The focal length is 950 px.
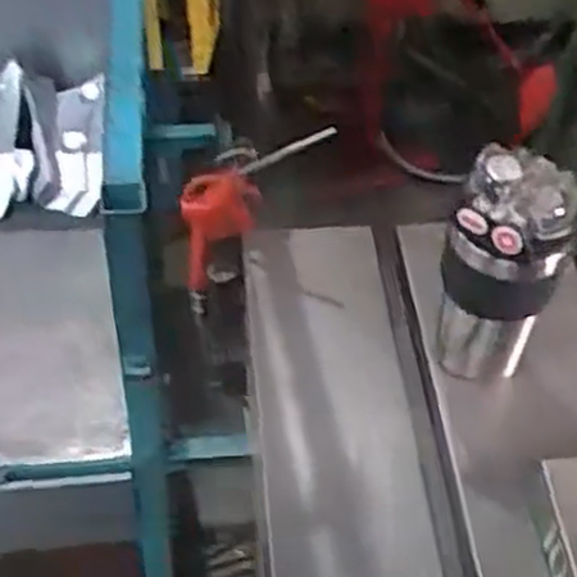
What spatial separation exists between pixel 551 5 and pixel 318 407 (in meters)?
1.506

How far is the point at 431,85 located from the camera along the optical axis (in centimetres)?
212.0

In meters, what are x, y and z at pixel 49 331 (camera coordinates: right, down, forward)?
(-0.295, 0.054, 1.175)

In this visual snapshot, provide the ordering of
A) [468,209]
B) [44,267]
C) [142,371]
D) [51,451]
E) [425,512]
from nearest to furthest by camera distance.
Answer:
[468,209], [425,512], [142,371], [51,451], [44,267]

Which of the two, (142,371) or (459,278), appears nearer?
(459,278)

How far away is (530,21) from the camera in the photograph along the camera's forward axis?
2037mm

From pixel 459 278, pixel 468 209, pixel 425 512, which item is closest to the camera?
pixel 468 209

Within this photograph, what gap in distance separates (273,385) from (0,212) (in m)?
0.587

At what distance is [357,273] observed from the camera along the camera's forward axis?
0.748 m

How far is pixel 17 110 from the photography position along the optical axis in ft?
4.051

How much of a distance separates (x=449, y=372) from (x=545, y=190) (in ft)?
0.589

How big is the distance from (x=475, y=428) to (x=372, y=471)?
0.095 metres

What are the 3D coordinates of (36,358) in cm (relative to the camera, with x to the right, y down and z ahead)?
(-30.4, 8.5, 114.7)

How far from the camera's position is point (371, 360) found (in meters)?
0.757

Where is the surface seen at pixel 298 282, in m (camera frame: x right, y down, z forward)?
(0.008, -0.004, 0.773)

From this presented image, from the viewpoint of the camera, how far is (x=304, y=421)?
2.598ft

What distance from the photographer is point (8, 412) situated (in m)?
1.088

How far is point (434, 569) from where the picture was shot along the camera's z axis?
728 millimetres

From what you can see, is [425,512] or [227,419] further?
[227,419]

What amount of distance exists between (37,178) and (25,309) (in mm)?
170

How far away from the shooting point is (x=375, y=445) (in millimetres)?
761

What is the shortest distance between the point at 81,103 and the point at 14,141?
0.099 m

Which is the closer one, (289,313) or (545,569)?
(545,569)
